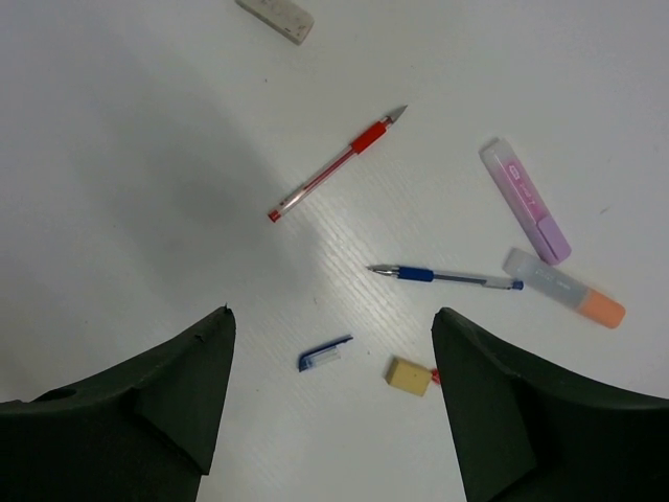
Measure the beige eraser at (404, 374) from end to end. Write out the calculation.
Real size ≈ 3.6 cm
Edge pixels: (389, 369), (428, 384)
Size in pixels = √((428 - 389)² + (384 - 369)²) = 42 px
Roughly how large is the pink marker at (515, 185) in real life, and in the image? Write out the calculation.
Real size ≈ 11.8 cm
Edge pixels: (490, 143), (561, 261)
Size in pixels = √((561 - 490)² + (261 - 143)²) = 138 px
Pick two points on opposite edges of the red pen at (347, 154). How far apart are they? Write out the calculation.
Real size ≈ 13.7 cm
Edge pixels: (270, 217), (405, 107)
Size in pixels = √((405 - 270)² + (217 - 107)²) = 174 px
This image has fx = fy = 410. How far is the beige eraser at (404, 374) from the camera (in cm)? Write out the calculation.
Depth = focal length × real size / size in pixels = 410 × 3.6 / 42 = 35.1 cm
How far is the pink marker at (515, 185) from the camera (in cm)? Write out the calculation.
Depth = focal length × real size / size in pixels = 410 × 11.8 / 138 = 35.1 cm
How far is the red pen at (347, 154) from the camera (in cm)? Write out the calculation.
Depth = focal length × real size / size in pixels = 410 × 13.7 / 174 = 32.3 cm
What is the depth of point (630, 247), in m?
0.376
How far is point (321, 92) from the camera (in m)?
0.315
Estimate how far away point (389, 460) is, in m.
0.359
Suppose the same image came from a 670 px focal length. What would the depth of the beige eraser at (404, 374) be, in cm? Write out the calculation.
Depth = focal length × real size / size in pixels = 670 × 3.6 / 42 = 57.4 cm
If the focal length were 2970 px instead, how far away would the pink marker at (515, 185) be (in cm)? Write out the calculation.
Depth = focal length × real size / size in pixels = 2970 × 11.8 / 138 = 254.0 cm
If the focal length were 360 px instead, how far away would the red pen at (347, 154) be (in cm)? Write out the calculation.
Depth = focal length × real size / size in pixels = 360 × 13.7 / 174 = 28.3 cm
